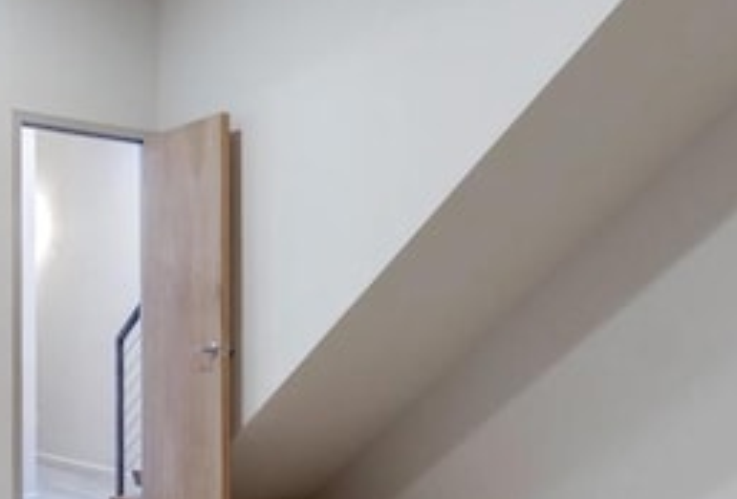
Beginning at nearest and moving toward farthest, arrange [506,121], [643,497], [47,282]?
[506,121] < [643,497] < [47,282]

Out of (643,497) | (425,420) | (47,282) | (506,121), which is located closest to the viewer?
(506,121)

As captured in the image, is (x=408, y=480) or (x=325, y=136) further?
(x=408, y=480)

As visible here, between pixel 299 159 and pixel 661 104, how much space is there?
4.58ft

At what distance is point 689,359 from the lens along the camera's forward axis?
12.2ft

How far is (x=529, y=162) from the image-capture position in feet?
11.2

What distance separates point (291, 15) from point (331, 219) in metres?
0.92

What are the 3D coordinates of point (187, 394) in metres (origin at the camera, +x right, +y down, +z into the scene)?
(-0.83, 0.67, 4.16)

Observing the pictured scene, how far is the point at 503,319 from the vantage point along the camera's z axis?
4.30m

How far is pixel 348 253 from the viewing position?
3714 millimetres

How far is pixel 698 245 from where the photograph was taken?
3.72m

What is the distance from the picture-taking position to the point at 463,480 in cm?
442

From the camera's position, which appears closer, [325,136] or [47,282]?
[325,136]

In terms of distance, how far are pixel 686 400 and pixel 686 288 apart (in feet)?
1.40

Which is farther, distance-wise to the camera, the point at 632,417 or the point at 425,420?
the point at 425,420

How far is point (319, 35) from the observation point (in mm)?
3908

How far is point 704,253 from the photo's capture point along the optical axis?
3.71 m

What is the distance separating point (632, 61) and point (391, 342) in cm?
152

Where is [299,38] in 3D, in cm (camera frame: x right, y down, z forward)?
(-31, -88, 399)

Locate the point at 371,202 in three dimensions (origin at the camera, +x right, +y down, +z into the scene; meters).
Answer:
(0.00, -0.18, 3.65)

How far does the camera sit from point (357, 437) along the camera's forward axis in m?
4.73

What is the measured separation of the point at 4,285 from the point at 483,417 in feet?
7.40

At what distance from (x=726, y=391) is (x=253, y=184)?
6.78 feet
